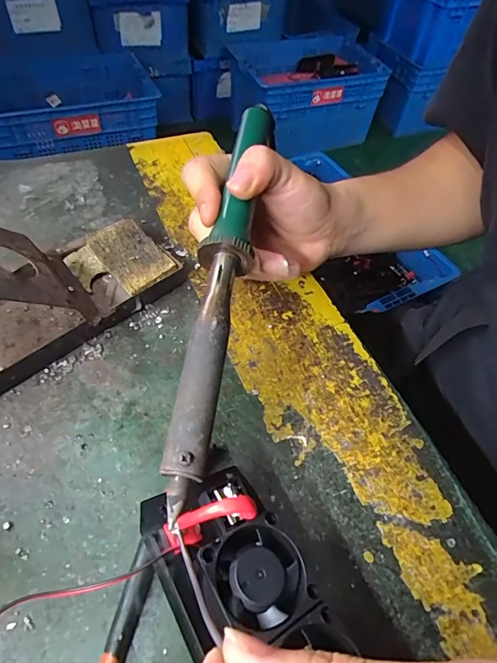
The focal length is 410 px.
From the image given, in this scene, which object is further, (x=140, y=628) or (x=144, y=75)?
(x=144, y=75)

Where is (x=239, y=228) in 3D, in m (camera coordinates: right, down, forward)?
(-0.005, -0.061, 0.243)

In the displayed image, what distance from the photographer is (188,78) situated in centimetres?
164.1

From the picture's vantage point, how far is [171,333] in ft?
0.94

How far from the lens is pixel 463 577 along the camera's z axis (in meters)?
0.20

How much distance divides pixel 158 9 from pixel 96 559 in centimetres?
177.0

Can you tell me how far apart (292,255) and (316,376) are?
9.4cm

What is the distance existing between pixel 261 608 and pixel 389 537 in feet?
0.28

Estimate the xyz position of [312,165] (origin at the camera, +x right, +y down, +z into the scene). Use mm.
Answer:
(190, -494, 1226)

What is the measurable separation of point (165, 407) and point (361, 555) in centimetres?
13.4

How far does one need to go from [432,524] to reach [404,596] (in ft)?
0.13

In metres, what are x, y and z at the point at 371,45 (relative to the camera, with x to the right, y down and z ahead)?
(0.543, -1.263, 1.822)

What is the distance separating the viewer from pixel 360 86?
161.3cm

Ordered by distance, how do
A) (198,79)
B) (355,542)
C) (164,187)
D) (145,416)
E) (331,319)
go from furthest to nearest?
(198,79) → (164,187) → (331,319) → (145,416) → (355,542)

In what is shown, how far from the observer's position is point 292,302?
12.14 inches

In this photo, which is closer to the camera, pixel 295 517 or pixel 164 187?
pixel 295 517

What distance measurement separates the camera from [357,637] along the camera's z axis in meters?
0.19

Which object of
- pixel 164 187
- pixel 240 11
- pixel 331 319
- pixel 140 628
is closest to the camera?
pixel 140 628

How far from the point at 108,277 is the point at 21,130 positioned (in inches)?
48.75

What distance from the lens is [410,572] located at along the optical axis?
205 mm

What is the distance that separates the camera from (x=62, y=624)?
184mm

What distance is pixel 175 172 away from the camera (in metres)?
0.40
